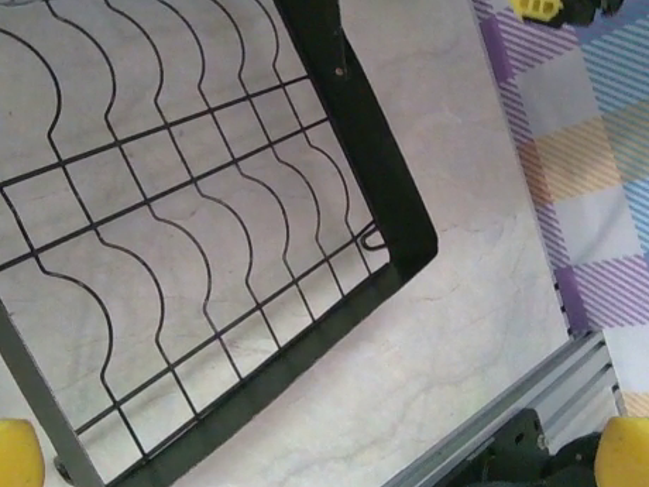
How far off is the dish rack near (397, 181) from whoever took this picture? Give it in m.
I'd say 0.42 m.

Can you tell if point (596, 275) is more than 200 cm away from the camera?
no

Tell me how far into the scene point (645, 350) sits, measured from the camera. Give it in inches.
Around 27 in.

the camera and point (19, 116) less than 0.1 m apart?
no

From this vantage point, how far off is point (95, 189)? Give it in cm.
The camera is 33 cm from point (95, 189).

